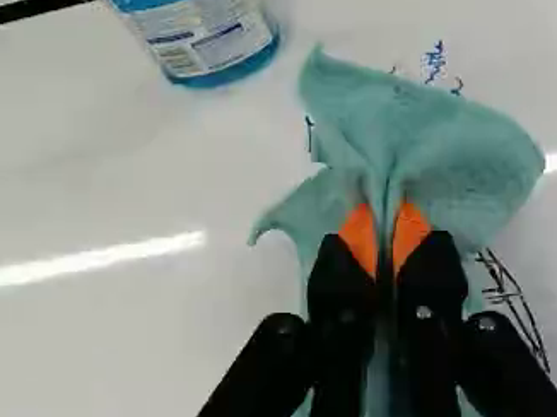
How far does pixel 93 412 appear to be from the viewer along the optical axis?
317 mm

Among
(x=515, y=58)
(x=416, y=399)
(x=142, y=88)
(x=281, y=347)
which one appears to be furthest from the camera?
(x=142, y=88)

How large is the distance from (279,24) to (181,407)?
330 millimetres

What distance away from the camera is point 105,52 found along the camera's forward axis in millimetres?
459

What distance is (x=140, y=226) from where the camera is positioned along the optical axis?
1.185ft

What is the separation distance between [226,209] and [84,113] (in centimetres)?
18.8

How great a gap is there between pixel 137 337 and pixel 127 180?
0.426 feet

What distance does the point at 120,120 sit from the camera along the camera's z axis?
41.3 cm

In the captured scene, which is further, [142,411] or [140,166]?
[140,166]

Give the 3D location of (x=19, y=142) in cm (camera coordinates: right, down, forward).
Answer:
(-23.3, -6.5, 43.9)

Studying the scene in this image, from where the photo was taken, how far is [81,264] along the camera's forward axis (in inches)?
14.38

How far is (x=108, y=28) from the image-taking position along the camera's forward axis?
1.555 feet

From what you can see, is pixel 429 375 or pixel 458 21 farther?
pixel 458 21

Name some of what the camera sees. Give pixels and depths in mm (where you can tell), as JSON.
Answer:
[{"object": "green towel", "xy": [421, 144]}, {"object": "spray bottle", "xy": [199, 21], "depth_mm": 326}]

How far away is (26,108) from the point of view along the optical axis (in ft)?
1.497

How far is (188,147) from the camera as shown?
1.235 ft

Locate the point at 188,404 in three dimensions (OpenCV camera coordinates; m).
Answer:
(-0.052, 0.121, 0.297)

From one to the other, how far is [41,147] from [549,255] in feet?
1.437
